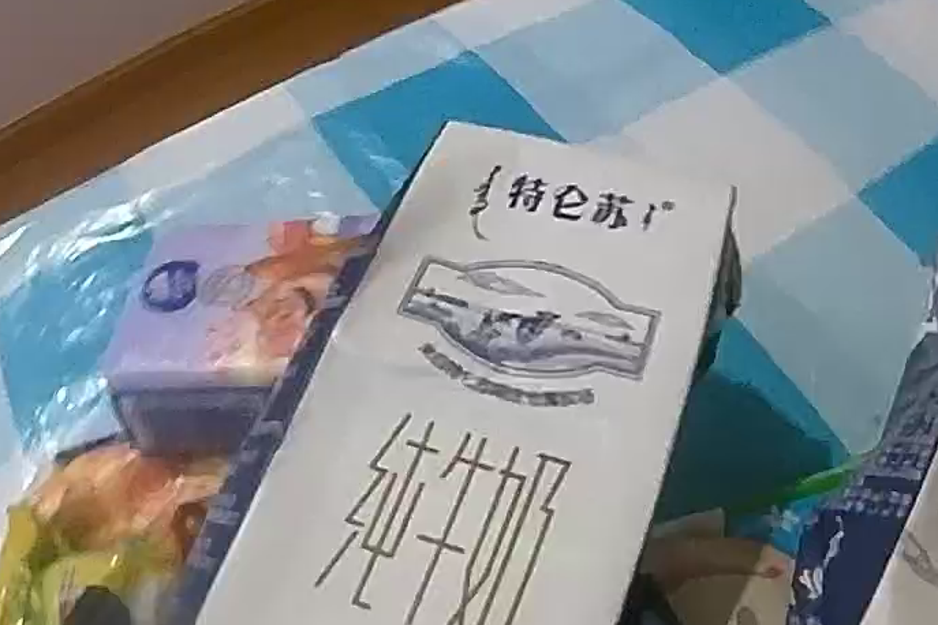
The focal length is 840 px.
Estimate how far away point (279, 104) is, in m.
0.250
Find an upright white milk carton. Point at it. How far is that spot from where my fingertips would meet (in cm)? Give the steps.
Where the fingertips would meet: pixel (367, 601), depth ≈ 13.1 cm
Upright white milk carton: pixel (451, 500), depth ≈ 11.1 cm
Ahead = object depth − fingertip depth = 11.1 − 13.1 = -2.0 cm
Right of the fingertips ≈ 1.1 cm
Down from the fingertips ≈ -1.9 cm
Straight-line distance = √(ahead² + right² + down²) = √((-2.0)² + 1.1² + (-1.9)²) = 3.0 cm
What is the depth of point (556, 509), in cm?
10.9
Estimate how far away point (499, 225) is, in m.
0.135
